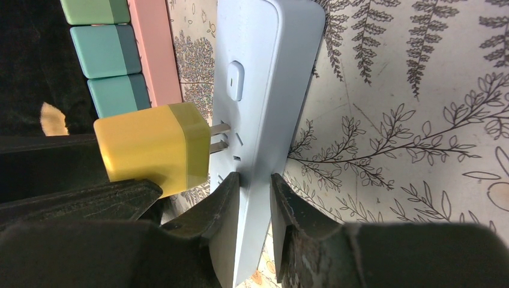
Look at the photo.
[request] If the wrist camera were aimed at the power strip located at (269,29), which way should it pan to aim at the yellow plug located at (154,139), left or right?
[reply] Left.
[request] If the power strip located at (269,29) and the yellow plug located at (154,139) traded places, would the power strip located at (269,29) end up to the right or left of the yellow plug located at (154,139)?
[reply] Left.
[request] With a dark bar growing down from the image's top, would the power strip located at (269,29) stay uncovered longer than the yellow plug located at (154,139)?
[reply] No.
